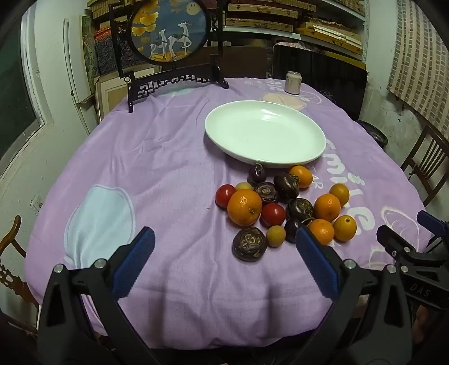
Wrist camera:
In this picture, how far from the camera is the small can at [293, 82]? Its depth is about 22.0 in.
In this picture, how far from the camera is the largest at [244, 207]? Its depth is about 7.6 in.
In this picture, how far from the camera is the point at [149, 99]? Its depth is about 21.2 in.
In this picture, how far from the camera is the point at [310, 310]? Its depth is about 5.0 in.
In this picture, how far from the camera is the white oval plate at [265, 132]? Its depth is about 14.2 in.
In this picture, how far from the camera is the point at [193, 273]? Its depth is about 6.5 in.
